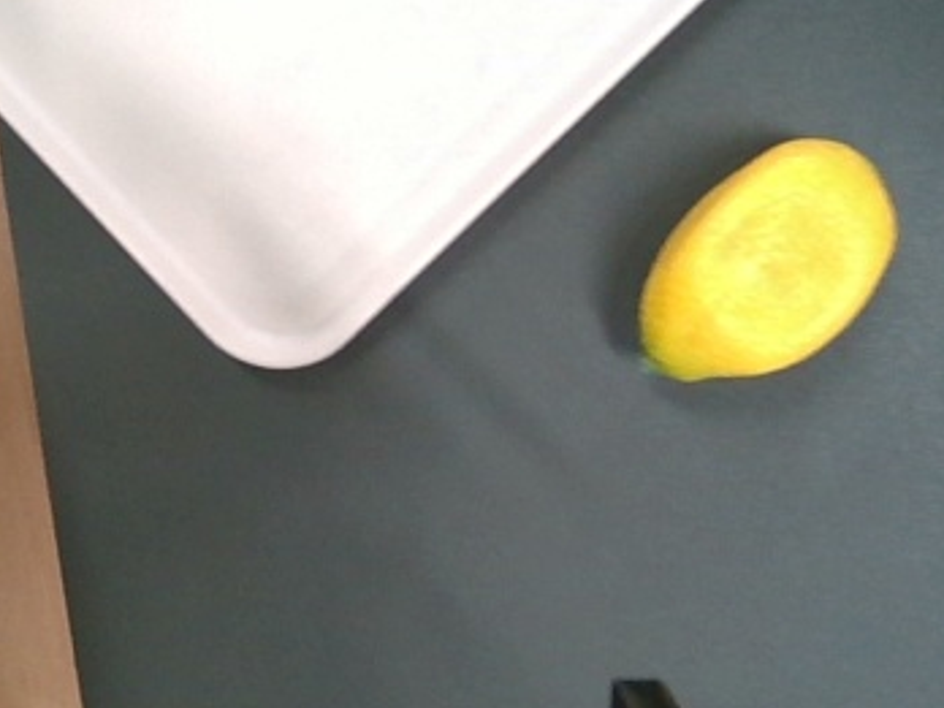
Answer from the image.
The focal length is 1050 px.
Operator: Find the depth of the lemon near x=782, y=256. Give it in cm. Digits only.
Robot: 30.2
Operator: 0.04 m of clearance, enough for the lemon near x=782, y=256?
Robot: No.
